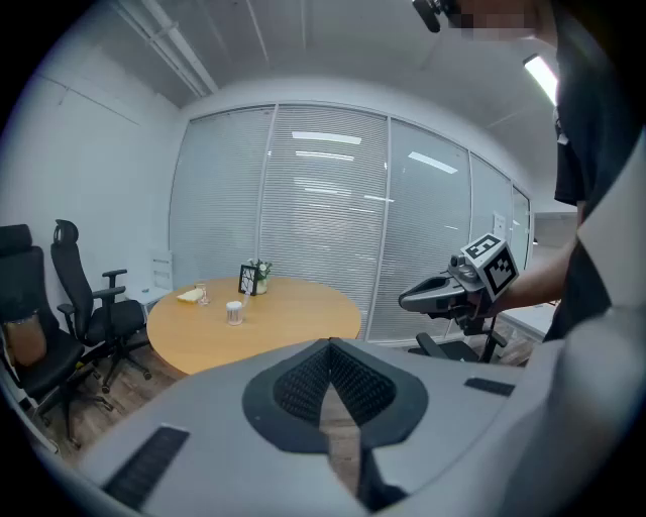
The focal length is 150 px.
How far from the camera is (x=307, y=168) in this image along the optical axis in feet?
3.925

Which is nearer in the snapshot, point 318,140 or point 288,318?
point 288,318

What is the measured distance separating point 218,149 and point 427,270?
2.394m

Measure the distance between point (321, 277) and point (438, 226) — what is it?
122.3 cm

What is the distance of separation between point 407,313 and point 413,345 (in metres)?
0.473

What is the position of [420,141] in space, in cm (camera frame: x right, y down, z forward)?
(95.8, -118.1, 115.1)

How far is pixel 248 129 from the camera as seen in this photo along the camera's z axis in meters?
1.127

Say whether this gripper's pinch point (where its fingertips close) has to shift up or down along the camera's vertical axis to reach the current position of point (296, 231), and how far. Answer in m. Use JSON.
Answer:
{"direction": "up", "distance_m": 0.287}

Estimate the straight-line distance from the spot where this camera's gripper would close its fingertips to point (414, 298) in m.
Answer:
0.177

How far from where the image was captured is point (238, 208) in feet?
4.042

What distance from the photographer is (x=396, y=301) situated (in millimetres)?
1353

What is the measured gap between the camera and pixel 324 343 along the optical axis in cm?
9.9

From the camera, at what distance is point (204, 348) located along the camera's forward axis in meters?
0.324

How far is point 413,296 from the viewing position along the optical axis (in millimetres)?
226

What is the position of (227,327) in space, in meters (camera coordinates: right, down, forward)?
(-0.338, 0.239, 0.451)

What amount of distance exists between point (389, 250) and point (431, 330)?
110.0cm

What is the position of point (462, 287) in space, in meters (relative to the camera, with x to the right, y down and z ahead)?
(0.211, 0.043, 0.184)

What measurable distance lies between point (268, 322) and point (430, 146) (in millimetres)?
1996

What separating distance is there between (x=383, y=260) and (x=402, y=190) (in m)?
0.660

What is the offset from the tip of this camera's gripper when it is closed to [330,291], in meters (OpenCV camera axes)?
(0.030, 0.161, 0.888)

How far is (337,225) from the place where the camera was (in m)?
1.261

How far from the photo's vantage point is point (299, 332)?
495 mm

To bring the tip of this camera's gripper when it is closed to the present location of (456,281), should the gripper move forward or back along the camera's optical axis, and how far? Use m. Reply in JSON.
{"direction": "forward", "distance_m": 0.092}

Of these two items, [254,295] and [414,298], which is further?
[254,295]

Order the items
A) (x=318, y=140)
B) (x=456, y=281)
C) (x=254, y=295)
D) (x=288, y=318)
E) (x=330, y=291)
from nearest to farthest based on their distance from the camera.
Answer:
(x=456, y=281) < (x=288, y=318) < (x=254, y=295) < (x=330, y=291) < (x=318, y=140)

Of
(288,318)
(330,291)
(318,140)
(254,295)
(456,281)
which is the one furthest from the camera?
(318,140)

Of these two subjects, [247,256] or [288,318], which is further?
[247,256]
